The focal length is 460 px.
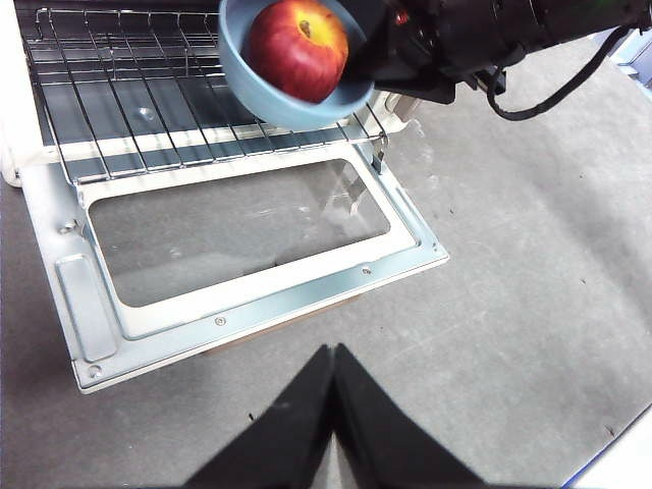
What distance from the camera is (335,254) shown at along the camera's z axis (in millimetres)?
370

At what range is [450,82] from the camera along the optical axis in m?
0.339

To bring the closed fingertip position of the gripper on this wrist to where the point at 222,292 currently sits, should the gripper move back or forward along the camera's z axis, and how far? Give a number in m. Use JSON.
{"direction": "forward", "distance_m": 0.193}

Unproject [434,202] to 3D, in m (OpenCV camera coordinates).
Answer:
(0.111, -0.047, 0.509)

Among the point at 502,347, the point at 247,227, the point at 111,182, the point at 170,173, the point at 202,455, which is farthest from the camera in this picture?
the point at 502,347

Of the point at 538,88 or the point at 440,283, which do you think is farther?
the point at 538,88

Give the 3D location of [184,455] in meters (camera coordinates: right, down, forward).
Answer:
(-0.094, 0.133, 0.293)

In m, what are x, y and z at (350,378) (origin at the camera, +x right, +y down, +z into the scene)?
(0.004, 0.028, 0.098)

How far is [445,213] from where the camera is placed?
19.87 inches

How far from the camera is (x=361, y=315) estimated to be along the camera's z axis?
0.396m

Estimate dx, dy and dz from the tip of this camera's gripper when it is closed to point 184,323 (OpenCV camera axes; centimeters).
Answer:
(-9.5, 2.0, 17.1)

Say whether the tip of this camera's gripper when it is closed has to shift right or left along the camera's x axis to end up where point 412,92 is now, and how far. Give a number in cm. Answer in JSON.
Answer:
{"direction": "right", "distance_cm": 5.8}

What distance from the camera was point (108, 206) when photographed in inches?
14.47

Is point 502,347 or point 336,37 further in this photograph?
point 502,347

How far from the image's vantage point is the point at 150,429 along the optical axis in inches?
11.58

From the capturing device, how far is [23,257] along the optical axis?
324 millimetres

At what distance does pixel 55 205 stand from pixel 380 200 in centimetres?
26.7

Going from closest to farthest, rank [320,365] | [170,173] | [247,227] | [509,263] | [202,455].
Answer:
1. [320,365]
2. [202,455]
3. [170,173]
4. [247,227]
5. [509,263]

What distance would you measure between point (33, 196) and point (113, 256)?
6.6 centimetres

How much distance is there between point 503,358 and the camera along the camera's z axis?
424 mm

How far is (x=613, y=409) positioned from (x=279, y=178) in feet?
1.262

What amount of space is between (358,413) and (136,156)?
0.324 metres

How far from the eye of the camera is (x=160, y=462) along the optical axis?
0.938 feet

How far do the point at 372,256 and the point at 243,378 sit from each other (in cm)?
13.8

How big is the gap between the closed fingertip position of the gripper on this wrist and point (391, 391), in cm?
26.2

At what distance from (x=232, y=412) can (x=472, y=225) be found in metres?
0.323

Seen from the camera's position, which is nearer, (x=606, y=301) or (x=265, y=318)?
(x=265, y=318)
